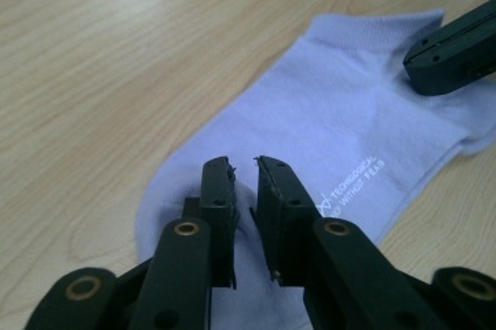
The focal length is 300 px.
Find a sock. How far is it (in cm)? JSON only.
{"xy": [332, 114], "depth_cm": 13.1}
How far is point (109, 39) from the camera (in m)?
0.157
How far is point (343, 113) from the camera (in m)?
0.131
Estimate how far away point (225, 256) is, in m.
0.078
